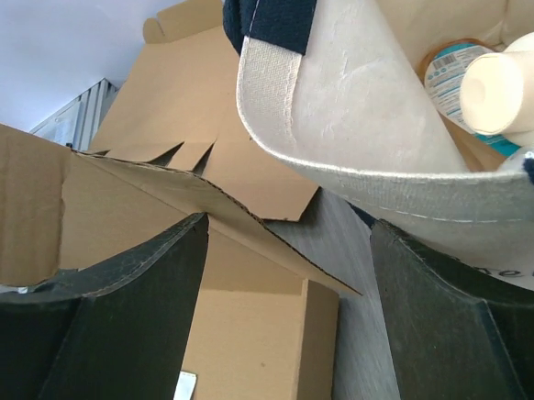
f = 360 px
To bring the lid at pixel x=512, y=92 within the gripper's grasp, should the gripper travel toward the camera image's right side?
yes

Would nudging the lid a little to the left in the camera's view make the gap between the lid and the gripper larger or smaller?
smaller

